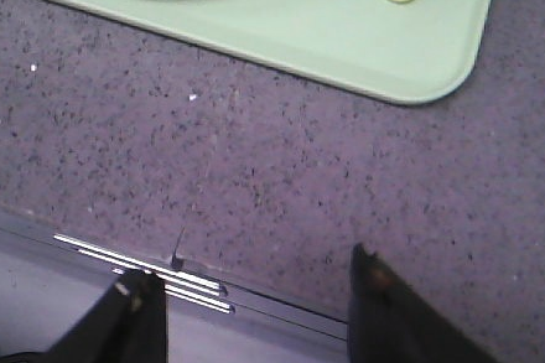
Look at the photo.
**whats the distance gripper tips -> the tray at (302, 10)
Answer in centimeters.**
24.4 cm

